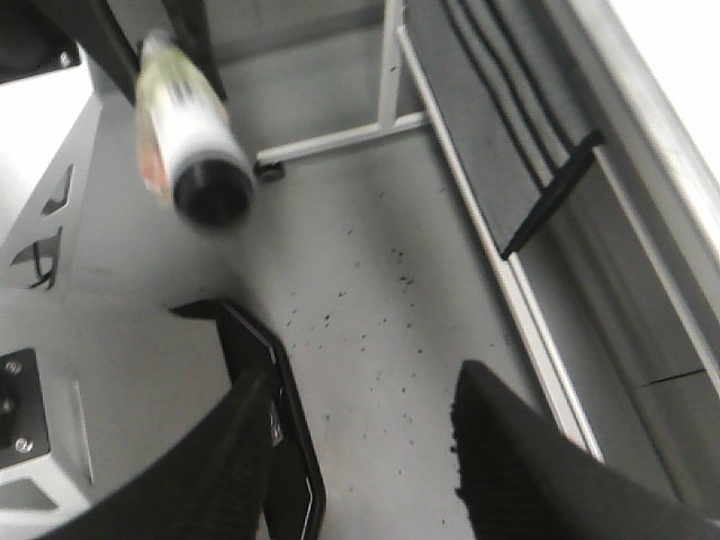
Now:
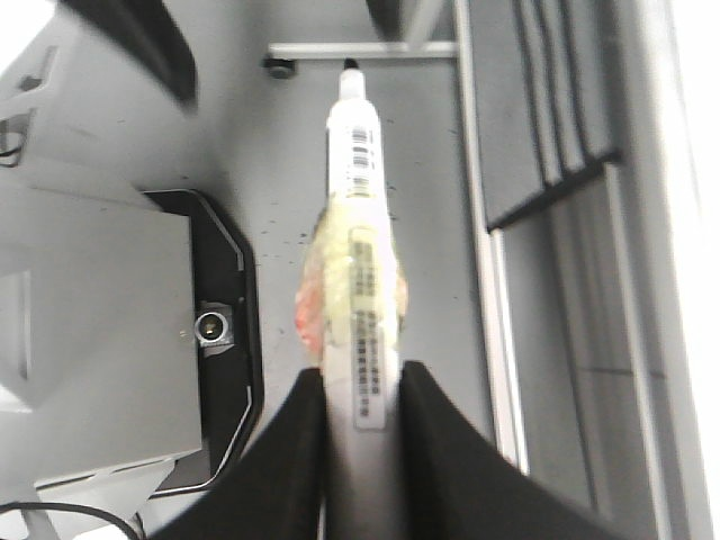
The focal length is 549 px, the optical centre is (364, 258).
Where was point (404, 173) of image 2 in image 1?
[408, 237]
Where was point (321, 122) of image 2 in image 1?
[317, 211]
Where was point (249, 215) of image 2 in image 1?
[271, 311]
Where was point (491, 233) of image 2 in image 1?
[507, 260]
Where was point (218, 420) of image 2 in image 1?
[282, 519]
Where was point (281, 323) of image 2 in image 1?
[325, 408]
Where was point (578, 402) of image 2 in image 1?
[642, 419]
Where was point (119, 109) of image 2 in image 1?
[131, 242]
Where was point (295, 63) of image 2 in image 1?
[282, 165]
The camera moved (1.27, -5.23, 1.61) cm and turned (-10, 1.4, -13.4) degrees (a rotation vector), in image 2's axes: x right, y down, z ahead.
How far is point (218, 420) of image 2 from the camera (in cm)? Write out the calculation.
In image 1: (282, 519)
Lens distortion: small
Corrected for the turn = (282, 519) rotated by (10, -1.4, 13.4) degrees = (229, 386)
Disparity in y = 386 - 420 = -34 px
Pixels from centre = 386 - 258 = 128 px
Depth = (focal length * move down - pixels from centre * move ahead) / disparity = (549 * (-5.23) - 128 * 1.61) / (-34) = (-2871.27 - 206.08) / (-34) = -3077.35 / (-34) = 90.5 cm
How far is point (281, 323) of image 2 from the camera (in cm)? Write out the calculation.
In image 1: (325, 408)
Lens distortion: small
Corrected for the turn = (325, 408) rotated by (10, -1.4, 13.4) degrees = (291, 296)
Disparity in y = 296 - 323 = -27 px
Pixels from centre = 296 - 258 = 38 px
Depth = (focal length * move down - pixels from centre * move ahead) / disparity = (549 * (-5.23) - 38 * 1.61) / (-27) = (-2871.27 - 61.18) / (-27) = -2932.45 / (-27) = 108.6 cm
